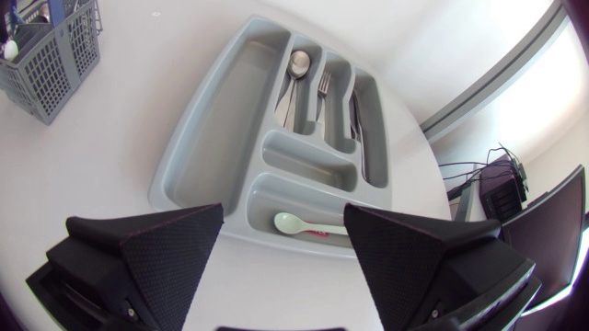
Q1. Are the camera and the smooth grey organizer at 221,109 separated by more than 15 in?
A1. No

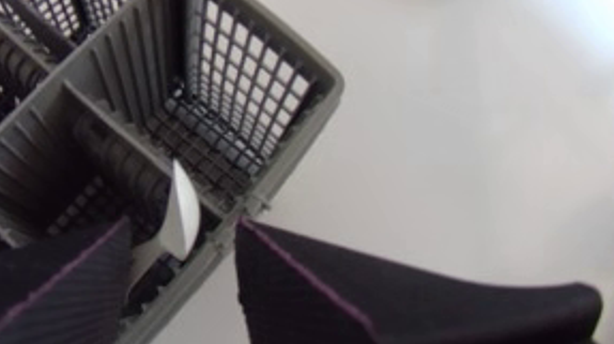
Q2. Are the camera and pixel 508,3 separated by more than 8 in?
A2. Yes

